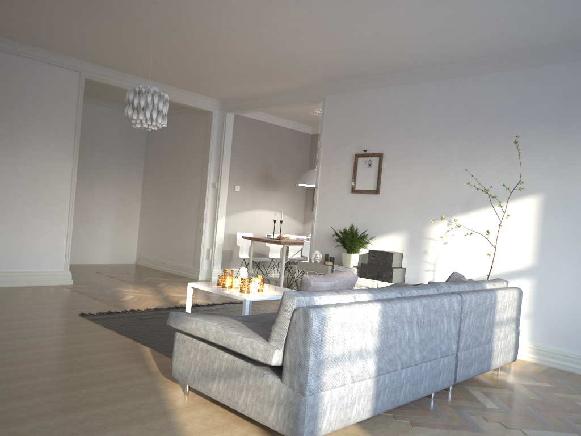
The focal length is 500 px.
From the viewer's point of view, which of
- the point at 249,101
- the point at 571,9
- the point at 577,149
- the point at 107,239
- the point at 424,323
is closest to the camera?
the point at 424,323

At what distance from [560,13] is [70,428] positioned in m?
4.21

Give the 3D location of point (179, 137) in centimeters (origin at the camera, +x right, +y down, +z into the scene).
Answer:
(-185, -147, 839)

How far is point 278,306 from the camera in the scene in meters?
6.13

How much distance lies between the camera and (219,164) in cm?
779

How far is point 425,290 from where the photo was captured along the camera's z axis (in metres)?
3.15

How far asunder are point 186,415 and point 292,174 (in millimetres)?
6761

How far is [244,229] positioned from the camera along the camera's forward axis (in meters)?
8.40

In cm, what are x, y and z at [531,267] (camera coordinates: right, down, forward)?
(218, 38, 454)

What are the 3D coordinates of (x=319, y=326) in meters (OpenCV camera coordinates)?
(0.13, 0.45, 2.26)

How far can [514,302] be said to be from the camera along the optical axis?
3934 mm

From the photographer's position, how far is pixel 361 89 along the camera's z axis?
234 inches

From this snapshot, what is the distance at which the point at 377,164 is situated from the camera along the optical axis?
18.9 feet

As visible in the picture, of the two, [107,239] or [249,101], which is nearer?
[249,101]

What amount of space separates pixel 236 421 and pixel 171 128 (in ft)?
22.1

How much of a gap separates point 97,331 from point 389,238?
10.3 ft

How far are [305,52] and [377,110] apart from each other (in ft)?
3.79

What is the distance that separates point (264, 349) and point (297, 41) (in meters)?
3.43

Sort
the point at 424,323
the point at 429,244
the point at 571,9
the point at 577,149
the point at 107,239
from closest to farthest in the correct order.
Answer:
the point at 424,323
the point at 571,9
the point at 577,149
the point at 429,244
the point at 107,239

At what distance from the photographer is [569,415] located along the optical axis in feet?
10.4

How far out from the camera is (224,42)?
5075 mm

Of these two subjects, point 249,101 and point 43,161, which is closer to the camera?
point 43,161
